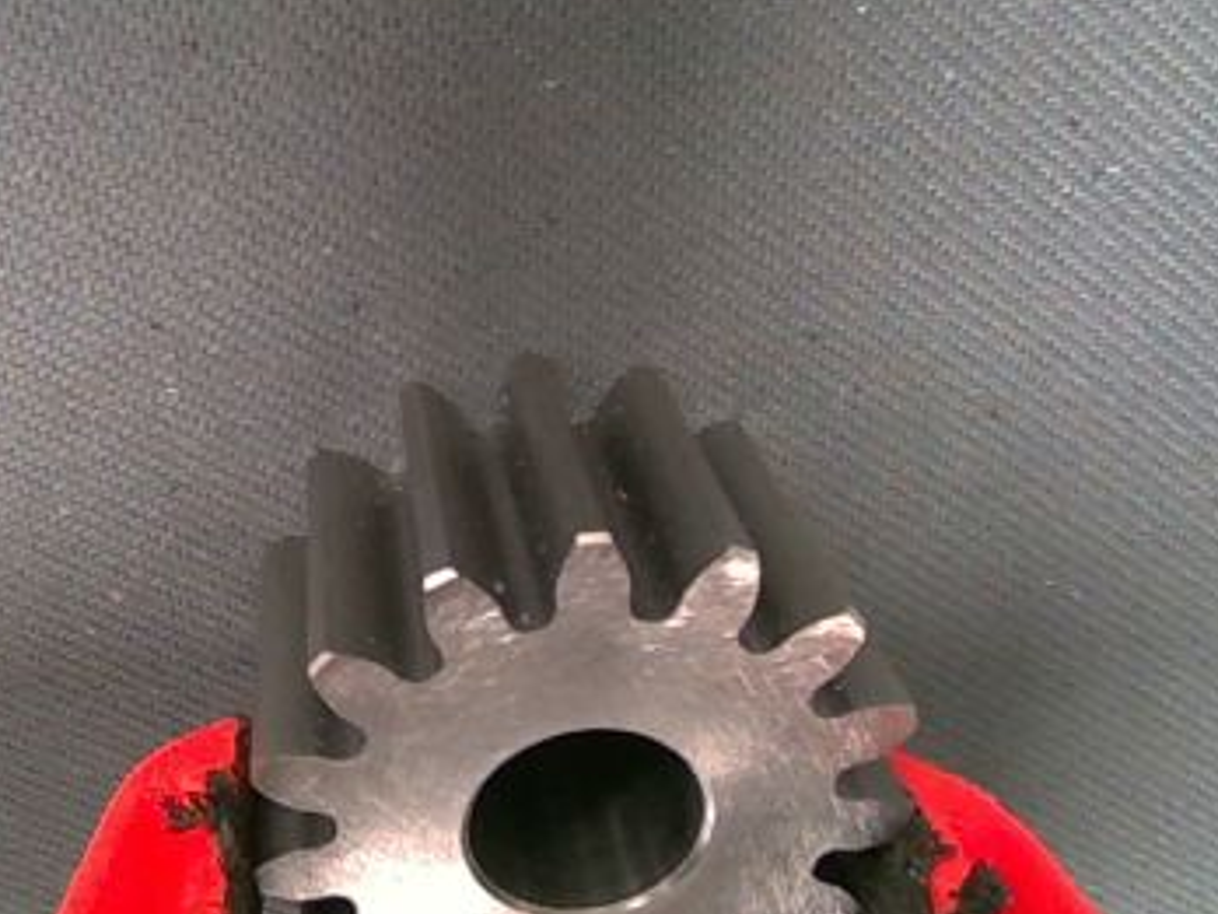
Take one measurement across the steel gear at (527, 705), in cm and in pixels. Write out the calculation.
True size ~ 3.8 cm
Edges: (264, 683), (906, 737)
Size in pixels = sqrt((906 - 264)**2 + (737 - 683)**2) = 644 px
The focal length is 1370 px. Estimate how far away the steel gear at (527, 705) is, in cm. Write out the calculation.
Distance = focal length * true size / size in pixels = 1370 * 3.8 / 644 = 8.1 cm
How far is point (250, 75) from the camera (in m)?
0.09
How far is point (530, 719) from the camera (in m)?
0.08
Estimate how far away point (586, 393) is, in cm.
9.7
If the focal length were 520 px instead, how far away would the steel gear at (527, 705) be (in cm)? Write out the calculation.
Distance = focal length * true size / size in pixels = 520 * 3.8 / 644 = 3.1 cm
